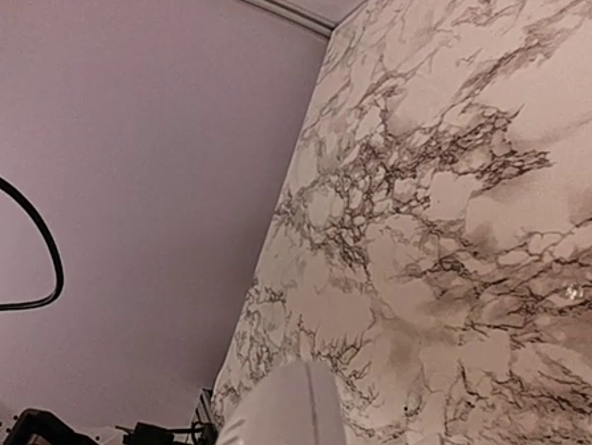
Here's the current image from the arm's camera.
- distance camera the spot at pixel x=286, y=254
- 63.2 cm
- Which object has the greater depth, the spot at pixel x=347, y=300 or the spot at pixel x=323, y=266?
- the spot at pixel x=323, y=266
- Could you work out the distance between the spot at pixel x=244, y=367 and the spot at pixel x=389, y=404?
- 35.4 cm
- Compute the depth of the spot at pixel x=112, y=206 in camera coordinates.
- 73.2 cm
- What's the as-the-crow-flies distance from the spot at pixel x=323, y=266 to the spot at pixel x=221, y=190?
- 34.2 cm
